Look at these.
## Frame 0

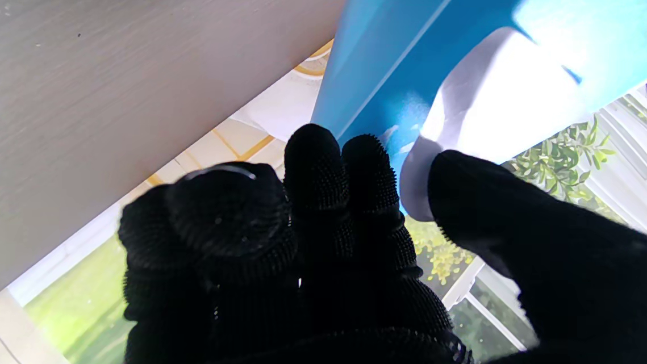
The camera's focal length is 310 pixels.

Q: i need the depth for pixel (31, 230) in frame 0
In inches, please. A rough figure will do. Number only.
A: 13
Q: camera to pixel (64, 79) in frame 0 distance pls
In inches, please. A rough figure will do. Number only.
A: 8
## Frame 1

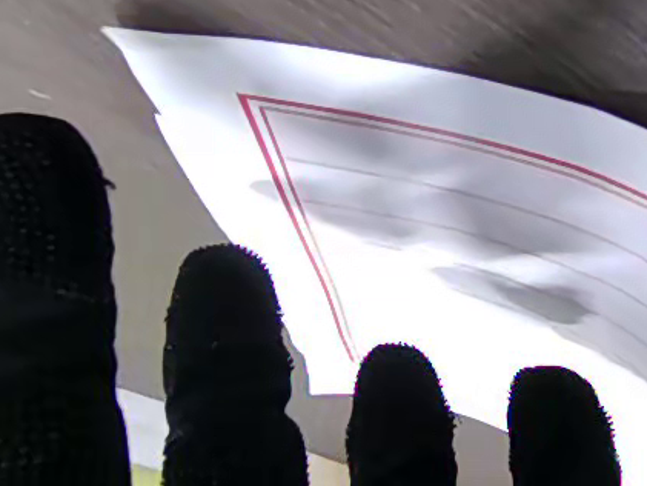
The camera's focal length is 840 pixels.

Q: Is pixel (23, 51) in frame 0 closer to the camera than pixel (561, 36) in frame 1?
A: No
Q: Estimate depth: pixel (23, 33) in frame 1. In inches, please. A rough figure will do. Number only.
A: 5
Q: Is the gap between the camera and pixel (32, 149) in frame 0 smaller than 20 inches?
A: Yes
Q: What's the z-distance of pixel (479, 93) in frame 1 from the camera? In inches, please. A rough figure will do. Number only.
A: 4
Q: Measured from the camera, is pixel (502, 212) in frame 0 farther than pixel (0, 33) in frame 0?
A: No
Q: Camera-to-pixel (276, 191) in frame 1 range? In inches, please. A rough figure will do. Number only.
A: 6
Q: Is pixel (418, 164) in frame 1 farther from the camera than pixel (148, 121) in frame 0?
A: No
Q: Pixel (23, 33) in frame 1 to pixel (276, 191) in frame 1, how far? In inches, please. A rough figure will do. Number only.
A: 2
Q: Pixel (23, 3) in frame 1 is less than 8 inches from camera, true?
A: Yes
